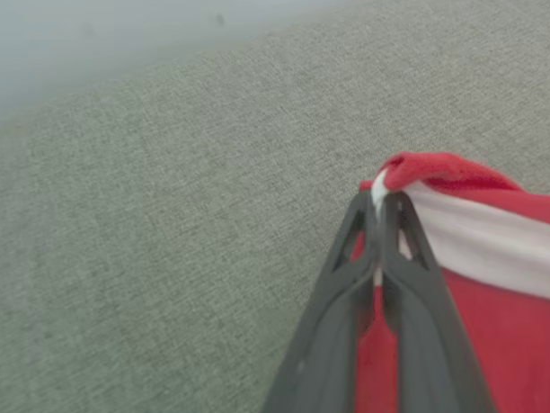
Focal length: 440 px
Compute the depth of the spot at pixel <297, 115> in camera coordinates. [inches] Approx. 7.6 inches
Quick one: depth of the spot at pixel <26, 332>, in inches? Approx. 5.8 inches
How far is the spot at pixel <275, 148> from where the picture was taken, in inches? Approx. 7.2 inches
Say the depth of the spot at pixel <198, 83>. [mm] Approx. 209 millimeters
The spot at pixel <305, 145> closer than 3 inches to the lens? No
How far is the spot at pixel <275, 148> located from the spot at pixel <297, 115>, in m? Approx. 0.021 meters
